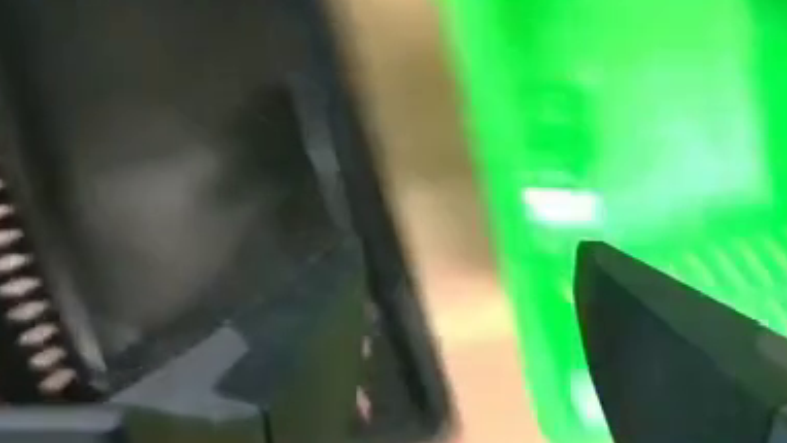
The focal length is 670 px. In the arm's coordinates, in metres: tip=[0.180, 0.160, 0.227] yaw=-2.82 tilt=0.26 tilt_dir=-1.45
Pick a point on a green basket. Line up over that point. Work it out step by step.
Green basket: pixel (695, 85)
Spot straight below the gripper: (416, 165)
Gap right in the picture ≈ 0.097 m
Gap up in the picture ≈ 0.032 m
Picture right, in the arm's axes = (cos(yaw), sin(yaw)) = (cos(-2.82), sin(-2.82)) = (-0.949, -0.316)
Picture up, in the arm's axes = (-sin(yaw), cos(yaw)) = (0.316, -0.949)
Move = gap right * picture right + gap up * picture up = 0.097 * (-0.949, -0.316) + 0.032 * (0.316, -0.949) = (-0.082, -0.061) m
Goal = tip + move = (0.180, 0.160) + (-0.082, -0.061) = (0.098, 0.099) m
Distance to move = sqrt((-0.082)^2 + (-0.061)^2) = 0.102 m
Lined up before moving (within 0.02 m)? 0.102 >= 0.02, so no
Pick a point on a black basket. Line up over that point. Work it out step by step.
Black basket: pixel (58, 126)
Spot straight below the gripper: (416, 165)
Gap right in the picture ≈ -0.147 m
Gap up in the picture ≈ 0.016 m
Picture right, in the arm's axes = (cos(yaw), sin(yaw)) = (cos(-2.82), sin(-2.82)) = (-0.949, -0.316)
Picture up, in the arm's axes = (-sin(yaw), cos(yaw)) = (0.316, -0.949)
Move = gap right * picture right + gap up * picture up = -0.147 * (-0.949, -0.316) + 0.016 * (0.316, -0.949) = (0.145, 0.031) m
Goal = tip + move = (0.180, 0.160) + (0.145, 0.031) = (0.325, 0.191) m
Distance to move = sqrt(0.145^2 + 0.031^2) = 0.148 m
Lined up before moving (within 0.02 m)? 0.148 >= 0.02, so no
